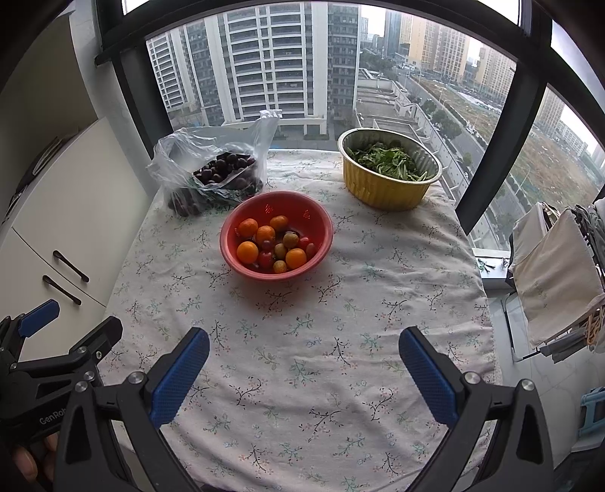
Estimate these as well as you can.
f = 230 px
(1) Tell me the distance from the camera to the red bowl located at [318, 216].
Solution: ~16.5 inches.
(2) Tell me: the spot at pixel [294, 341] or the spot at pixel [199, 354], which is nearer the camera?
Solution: The spot at pixel [199, 354].
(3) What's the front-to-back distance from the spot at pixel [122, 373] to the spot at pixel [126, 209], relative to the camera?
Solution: ~9.1 inches.
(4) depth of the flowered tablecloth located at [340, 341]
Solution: ~13.5 inches.
